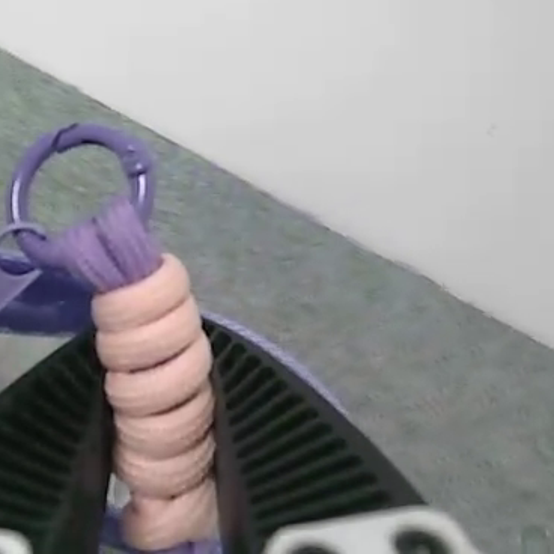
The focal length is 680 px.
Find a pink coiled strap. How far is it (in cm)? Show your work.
Location: (155, 398)
Edge pixels: (106, 383), (211, 358)
Size in the image = √((211 - 106)² + (383 - 358)²) = 108 px
Actual size ≈ 1.6 cm
Depth = focal length × actual size / size in the image = 680 × 1.6 / 108 = 10.1 cm
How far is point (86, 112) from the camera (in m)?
0.526
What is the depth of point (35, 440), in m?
0.090
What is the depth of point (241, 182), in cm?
53.3
